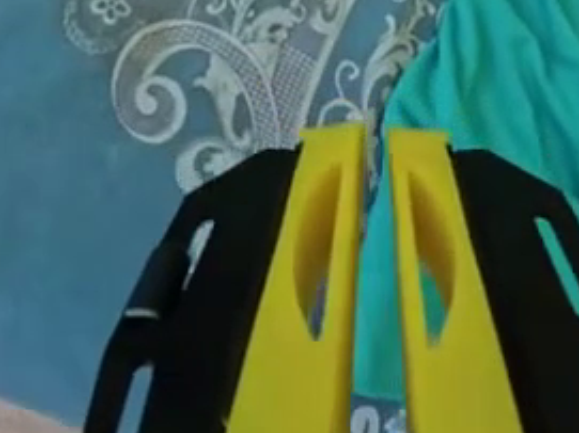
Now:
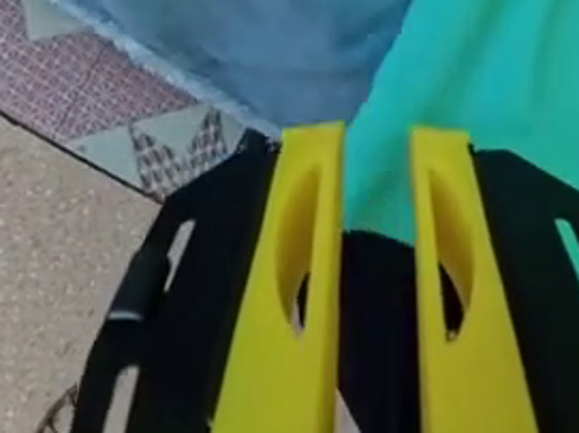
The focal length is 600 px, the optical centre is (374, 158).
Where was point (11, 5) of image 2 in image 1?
hidden
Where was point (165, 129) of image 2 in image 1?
hidden
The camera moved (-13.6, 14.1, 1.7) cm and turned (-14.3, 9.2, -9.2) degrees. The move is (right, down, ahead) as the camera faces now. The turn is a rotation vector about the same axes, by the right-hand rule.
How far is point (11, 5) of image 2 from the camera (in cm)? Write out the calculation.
Same point in image 1: hidden, so can't triangulate
Depth ~ 63.7 cm
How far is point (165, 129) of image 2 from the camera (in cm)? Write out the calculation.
Same point in image 1: hidden, so can't triangulate
Depth ~ 81.1 cm
